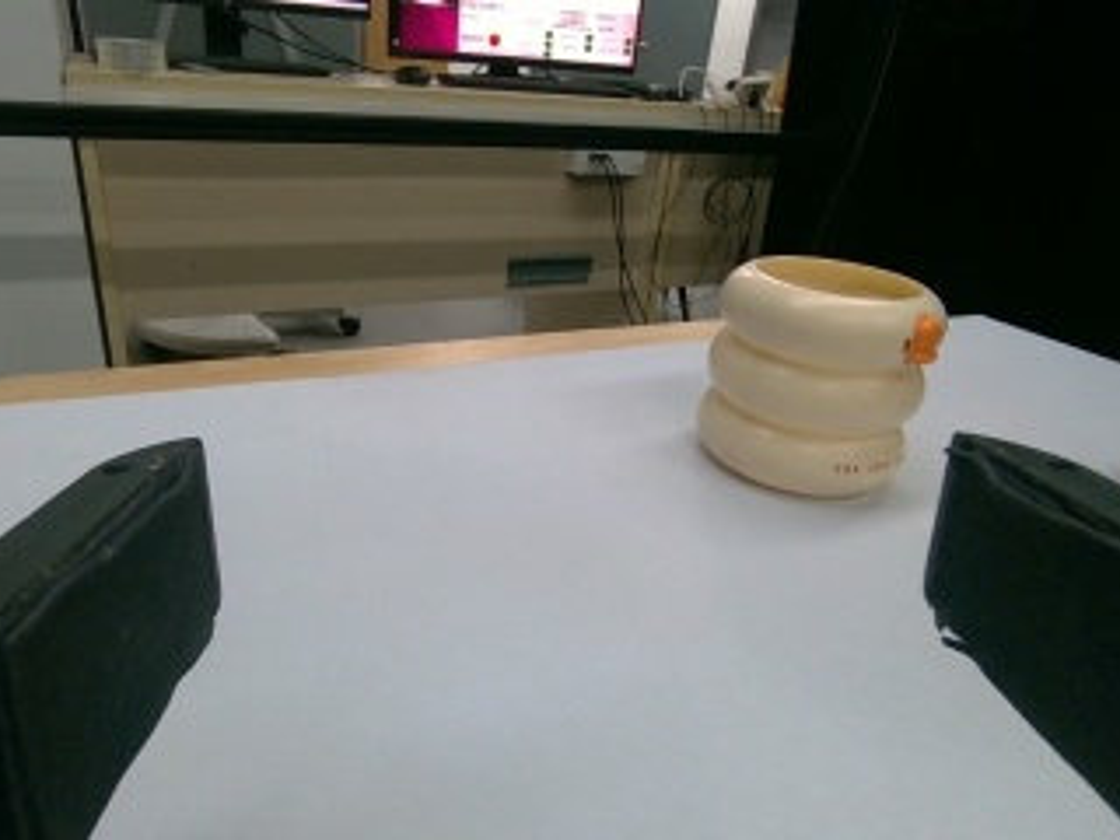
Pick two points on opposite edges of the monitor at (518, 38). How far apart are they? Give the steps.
Actual span ≈ 60.3 cm
Edges: (390, 38), (638, 38)
Apparent span = 638 - 390 = 248 px
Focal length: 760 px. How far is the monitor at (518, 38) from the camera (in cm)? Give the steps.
Depth = focal length * actual span / apparent span = 760 * 60.3 / 248 = 184.8 cm
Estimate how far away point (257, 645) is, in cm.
25.4
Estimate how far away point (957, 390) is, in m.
0.52
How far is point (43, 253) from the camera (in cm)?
126.5
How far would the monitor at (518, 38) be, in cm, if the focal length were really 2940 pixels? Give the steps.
Depth = focal length * actual span / apparent span = 2940 * 60.3 / 248 = 714.8 cm
